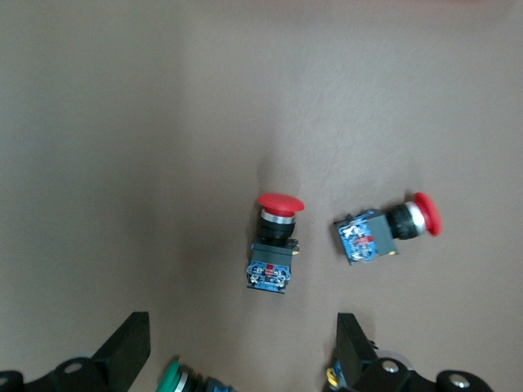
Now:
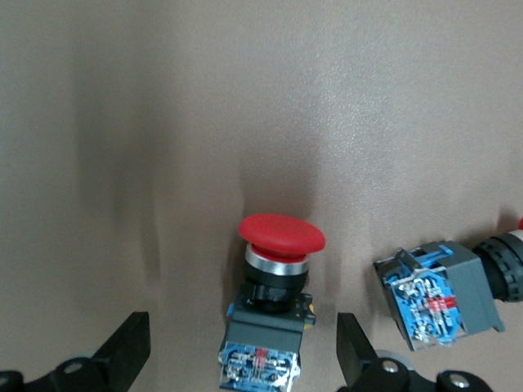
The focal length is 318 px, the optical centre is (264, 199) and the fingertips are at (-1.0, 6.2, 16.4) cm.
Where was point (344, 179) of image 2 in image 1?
[316, 174]
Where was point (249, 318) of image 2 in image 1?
[263, 247]
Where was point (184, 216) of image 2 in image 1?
[224, 196]
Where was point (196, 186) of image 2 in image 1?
[232, 178]
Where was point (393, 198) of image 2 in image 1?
[344, 184]
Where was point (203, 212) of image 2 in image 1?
[235, 193]
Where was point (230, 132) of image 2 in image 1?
[252, 148]
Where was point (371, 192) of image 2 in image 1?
[331, 181]
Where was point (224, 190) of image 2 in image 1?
[248, 180]
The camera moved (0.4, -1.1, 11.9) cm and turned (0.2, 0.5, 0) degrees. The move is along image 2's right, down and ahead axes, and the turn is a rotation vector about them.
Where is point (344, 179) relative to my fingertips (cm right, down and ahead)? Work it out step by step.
In image 1: (316, 174)
Lens distortion: small
Corrected for the turn = (316, 174) rotated by (-0.2, -0.5, 0) degrees = (313, 175)
Disparity in x = 313 - 344 = -31 px
Pixels from centre = 313 - 264 = 49 px
Depth = (focal length × move right - pixels from centre × move ahead) / disparity = (318 × 0.4 - 49 × 11.9) / (-31) = (127.2 - 583.1) / (-31) = -455.9 / (-31) = 14.7 cm
Right of the camera = (x - centre x) × depth / focal length = (344 - 264) × 14.7 / 318 = 3.7 cm
Down from the camera = (y - centre y) × depth / focal length = (179 - 199) × 14.7 / 318 = -0.9 cm
Offset = (right, down, depth) - fingertips = (3.7, -0.9, 14.7) - (-1.0, 6.2, 16.4) = (4.7, -7.1, -1.7) cm
If I closed now, would that point be between the fingertips? no
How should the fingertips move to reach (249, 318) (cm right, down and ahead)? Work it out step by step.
In image 1: (263, 247)
Lens distortion: small
Corrected for the turn = (263, 247) rotated by (-0.2, -0.5, 0) degrees = (260, 248)
Disparity in y = 248 - 318 = -70 px
Pixels from centre = 248 - 199 = 49 px
Depth = (focal length × move down - pixels from centre × move ahead) / disparity = (318 × (-1.1) - 49 × 11.9) / (-70) = (-349.8 - 583.1) / (-70) = -932.9 / (-70) = 13.3 cm
Right of the camera = (x - centre x) × depth / focal length = (249 - 264) × 13.3 / 318 = -0.6 cm
Down from the camera = (y - centre y) × depth / focal length = (318 - 199) × 13.3 / 318 = 5.0 cm
Offset = (right, down, depth) - fingertips = (-0.6, 5.0, 13.3) - (-1.0, 6.2, 16.4) = (0.4, -1.2, -3.1) cm
If I closed now, would that point be between the fingertips? maybe
